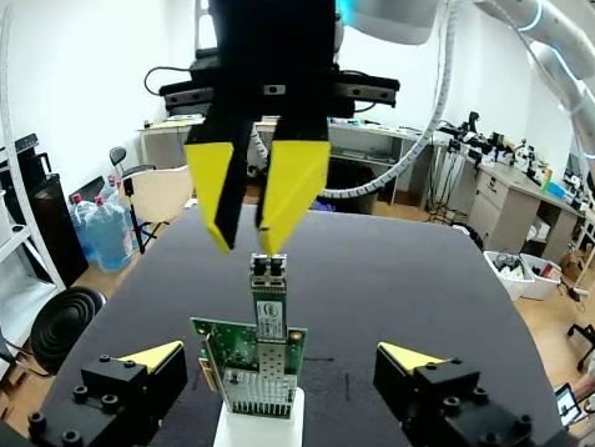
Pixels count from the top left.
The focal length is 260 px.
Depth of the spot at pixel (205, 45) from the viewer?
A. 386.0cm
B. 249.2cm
B.
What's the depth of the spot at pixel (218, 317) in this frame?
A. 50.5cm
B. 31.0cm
B.
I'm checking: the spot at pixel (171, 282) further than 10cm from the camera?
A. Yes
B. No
A.
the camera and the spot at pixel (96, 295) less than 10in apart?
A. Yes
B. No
B.
